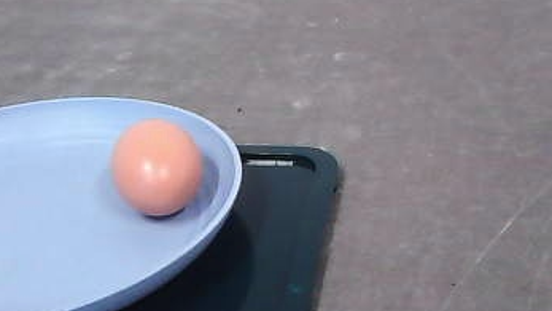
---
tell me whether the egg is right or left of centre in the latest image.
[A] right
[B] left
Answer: B
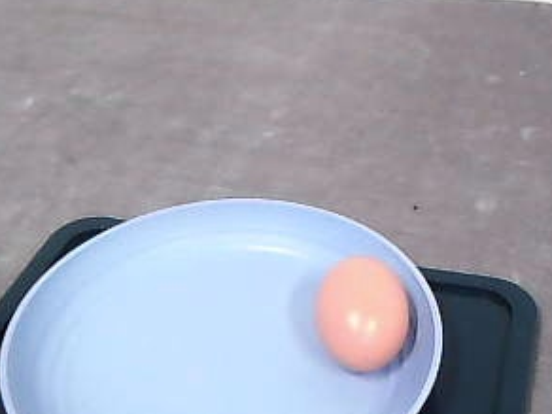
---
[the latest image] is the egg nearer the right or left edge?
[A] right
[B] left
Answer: A
